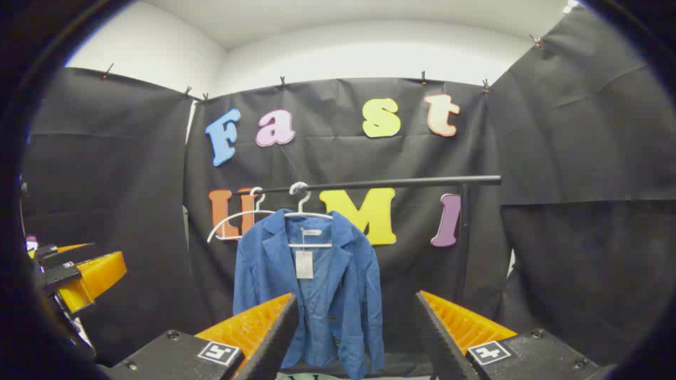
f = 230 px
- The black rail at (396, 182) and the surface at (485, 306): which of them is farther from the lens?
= surface at (485, 306)
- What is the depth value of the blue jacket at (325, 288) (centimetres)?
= 61.8
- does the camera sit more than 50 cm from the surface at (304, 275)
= Yes.
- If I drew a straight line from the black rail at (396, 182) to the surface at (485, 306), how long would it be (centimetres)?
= 110.2
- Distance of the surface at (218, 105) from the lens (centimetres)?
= 123.2
